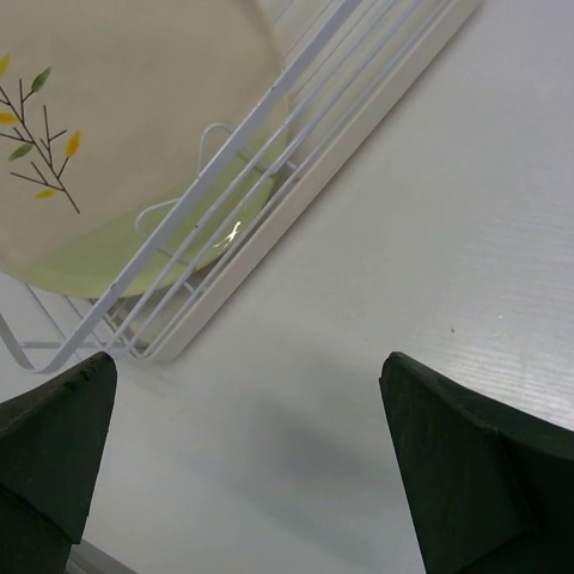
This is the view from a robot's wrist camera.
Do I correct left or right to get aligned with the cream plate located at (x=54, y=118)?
Left

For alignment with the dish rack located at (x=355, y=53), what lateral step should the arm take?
8.0 cm right

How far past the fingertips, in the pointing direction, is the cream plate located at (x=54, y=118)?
14.8 cm

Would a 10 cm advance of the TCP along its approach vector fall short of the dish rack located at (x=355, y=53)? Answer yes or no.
Yes

